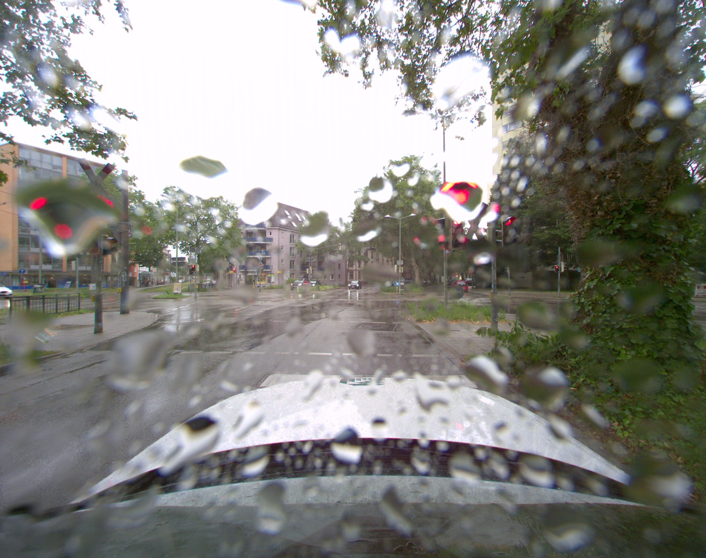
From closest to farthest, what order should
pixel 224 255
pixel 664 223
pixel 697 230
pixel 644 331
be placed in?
pixel 644 331, pixel 697 230, pixel 664 223, pixel 224 255

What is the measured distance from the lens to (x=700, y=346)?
19.9ft

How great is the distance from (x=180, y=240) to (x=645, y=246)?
47580 mm

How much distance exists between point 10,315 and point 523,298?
20.9 metres

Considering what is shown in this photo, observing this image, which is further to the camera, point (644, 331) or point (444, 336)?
point (644, 331)

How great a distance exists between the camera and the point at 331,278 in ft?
223

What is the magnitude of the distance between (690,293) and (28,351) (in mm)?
36838

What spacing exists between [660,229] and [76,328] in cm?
3809

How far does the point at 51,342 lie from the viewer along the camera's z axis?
6.65 m

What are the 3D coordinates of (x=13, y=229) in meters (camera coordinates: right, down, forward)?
(-53.57, -7.42, 41.11)

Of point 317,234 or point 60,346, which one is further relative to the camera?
point 317,234

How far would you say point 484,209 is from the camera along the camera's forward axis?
23.0ft

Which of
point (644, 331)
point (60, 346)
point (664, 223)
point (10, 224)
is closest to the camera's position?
point (60, 346)

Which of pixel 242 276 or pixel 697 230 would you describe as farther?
pixel 242 276

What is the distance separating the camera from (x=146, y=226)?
37346mm

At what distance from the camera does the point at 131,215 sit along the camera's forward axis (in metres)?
8.00

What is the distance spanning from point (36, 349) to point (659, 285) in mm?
35770

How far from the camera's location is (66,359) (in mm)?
5262

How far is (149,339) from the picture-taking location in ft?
22.1

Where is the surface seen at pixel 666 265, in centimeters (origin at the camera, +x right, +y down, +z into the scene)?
(3080, -115, 2633)

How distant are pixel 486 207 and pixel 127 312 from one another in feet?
51.4

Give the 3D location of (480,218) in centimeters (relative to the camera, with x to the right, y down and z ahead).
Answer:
(325, -154, 703)

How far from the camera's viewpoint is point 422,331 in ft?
25.0
